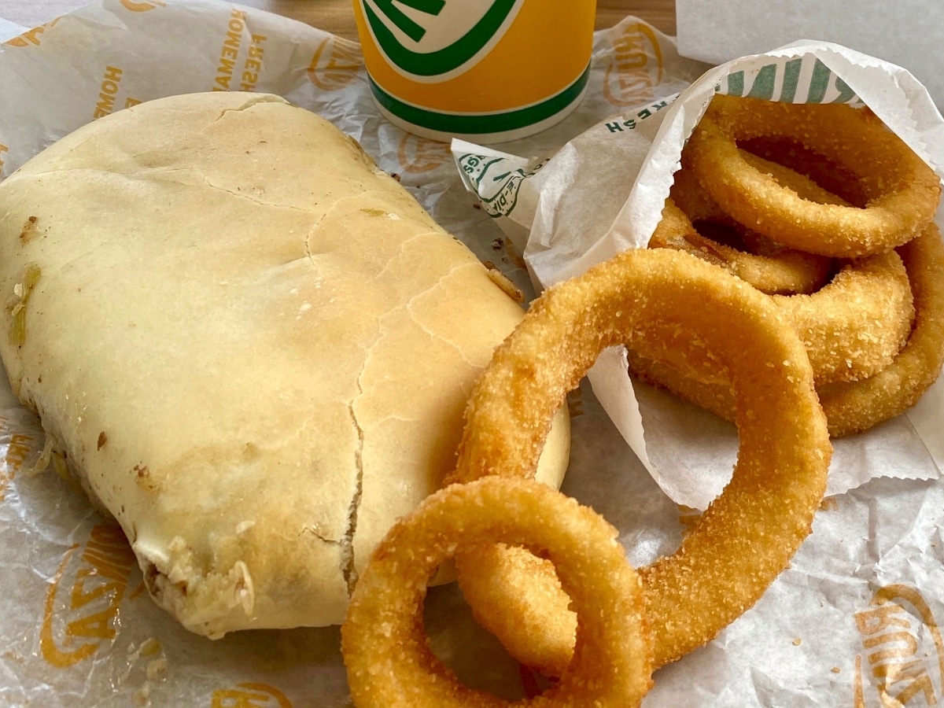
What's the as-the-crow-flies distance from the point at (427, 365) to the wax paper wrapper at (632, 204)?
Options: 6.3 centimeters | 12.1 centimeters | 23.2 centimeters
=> 6.3 centimeters
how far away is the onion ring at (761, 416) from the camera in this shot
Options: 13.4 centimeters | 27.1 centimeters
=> 27.1 centimeters
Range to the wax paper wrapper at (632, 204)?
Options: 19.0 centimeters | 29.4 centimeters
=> 29.4 centimeters
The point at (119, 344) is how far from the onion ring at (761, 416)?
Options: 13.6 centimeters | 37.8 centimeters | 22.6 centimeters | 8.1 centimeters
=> 13.6 centimeters
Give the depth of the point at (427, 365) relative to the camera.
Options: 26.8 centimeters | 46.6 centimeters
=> 26.8 centimeters
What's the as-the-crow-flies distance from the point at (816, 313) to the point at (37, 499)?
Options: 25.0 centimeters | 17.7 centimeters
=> 17.7 centimeters
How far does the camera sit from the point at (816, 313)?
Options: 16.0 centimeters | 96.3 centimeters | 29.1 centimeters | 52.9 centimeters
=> 29.1 centimeters
